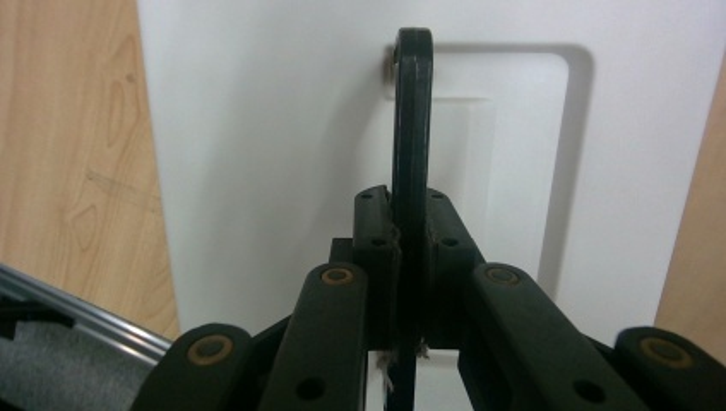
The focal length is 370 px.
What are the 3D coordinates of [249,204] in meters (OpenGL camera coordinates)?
(-0.063, 0.001, -0.206)

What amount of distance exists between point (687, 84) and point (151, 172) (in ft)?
0.89

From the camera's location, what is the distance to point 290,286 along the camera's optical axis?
21.2 centimetres

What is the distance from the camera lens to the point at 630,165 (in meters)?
0.17

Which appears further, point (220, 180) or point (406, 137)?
point (220, 180)

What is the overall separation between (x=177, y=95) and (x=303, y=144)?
75 mm

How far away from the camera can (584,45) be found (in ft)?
0.55

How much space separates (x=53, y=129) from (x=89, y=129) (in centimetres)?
2.4

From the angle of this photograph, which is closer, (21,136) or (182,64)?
(182,64)

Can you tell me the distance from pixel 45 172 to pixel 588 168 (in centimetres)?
30.1

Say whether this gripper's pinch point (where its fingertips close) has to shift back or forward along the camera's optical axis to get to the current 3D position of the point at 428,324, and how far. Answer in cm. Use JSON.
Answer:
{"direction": "back", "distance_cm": 3.1}

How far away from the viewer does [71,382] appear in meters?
1.04

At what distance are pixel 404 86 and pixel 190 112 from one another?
15.8 centimetres

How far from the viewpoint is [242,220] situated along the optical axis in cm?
20.8

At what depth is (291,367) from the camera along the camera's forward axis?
0.05 meters

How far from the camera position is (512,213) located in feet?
0.61

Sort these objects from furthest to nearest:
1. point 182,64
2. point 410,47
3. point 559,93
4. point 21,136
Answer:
1. point 21,136
2. point 182,64
3. point 559,93
4. point 410,47

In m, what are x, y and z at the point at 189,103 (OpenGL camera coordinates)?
(-0.094, 0.055, -0.199)

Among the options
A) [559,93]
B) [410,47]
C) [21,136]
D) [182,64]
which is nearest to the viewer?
[410,47]

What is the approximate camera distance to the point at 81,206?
0.729ft

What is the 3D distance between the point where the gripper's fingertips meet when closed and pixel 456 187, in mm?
84

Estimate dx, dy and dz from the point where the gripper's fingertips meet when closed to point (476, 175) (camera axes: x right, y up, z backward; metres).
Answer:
(0.047, 0.023, -0.071)

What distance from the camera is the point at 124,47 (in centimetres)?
19.8

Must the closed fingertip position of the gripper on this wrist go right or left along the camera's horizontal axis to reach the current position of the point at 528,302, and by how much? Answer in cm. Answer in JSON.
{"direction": "right", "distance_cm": 2.0}

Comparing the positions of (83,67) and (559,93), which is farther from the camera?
(83,67)

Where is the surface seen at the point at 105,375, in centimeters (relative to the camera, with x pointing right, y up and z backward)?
(-71.2, -46.9, -101.7)

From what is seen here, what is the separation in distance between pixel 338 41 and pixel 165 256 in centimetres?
15.7
